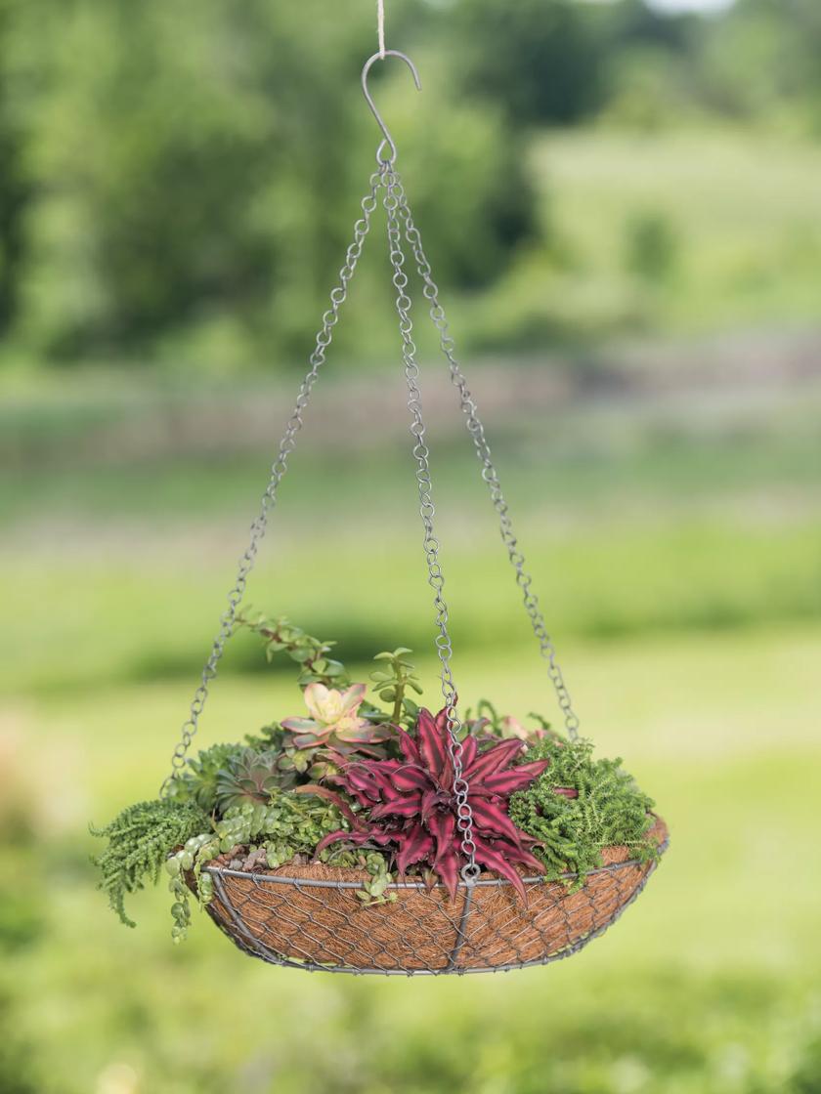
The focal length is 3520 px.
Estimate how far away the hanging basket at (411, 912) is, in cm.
259.9
